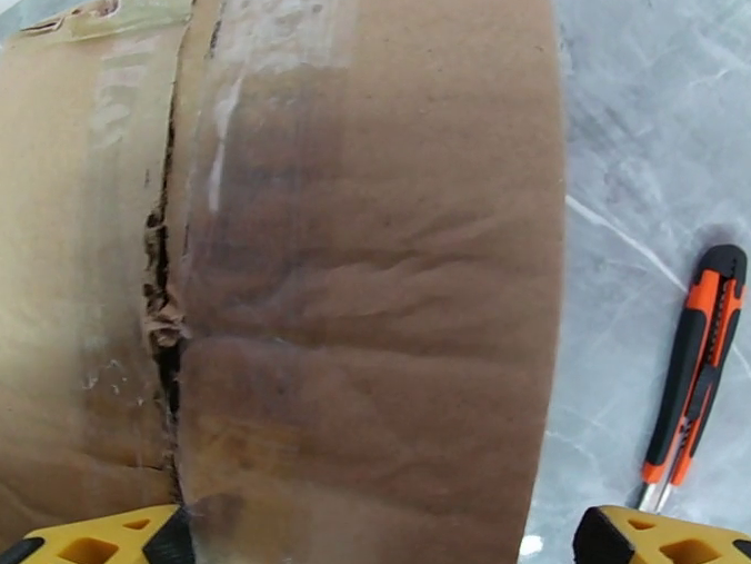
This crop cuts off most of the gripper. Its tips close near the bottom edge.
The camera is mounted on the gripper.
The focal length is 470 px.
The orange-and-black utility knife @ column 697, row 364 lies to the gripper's right.
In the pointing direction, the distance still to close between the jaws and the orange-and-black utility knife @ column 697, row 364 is 11 cm.
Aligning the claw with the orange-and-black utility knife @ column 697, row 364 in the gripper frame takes 17 cm to the right and 4 cm down.
